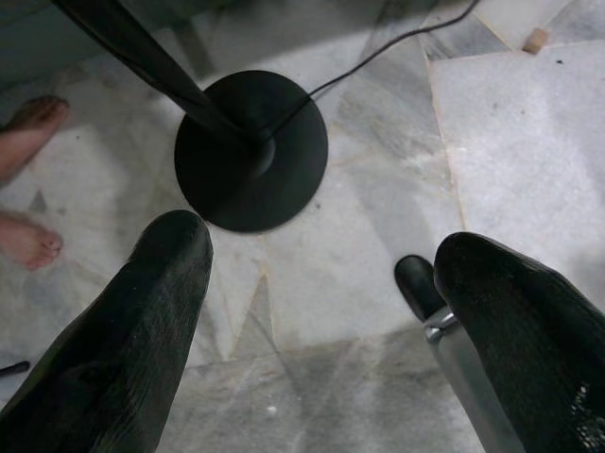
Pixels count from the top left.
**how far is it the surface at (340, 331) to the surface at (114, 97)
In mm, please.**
665 mm

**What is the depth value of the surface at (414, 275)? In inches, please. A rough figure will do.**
24 in

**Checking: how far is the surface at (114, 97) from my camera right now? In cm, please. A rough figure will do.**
80 cm

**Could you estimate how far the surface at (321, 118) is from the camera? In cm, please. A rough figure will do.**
66 cm

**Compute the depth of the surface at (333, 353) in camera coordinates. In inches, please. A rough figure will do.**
26 in

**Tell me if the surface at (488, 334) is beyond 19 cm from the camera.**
no

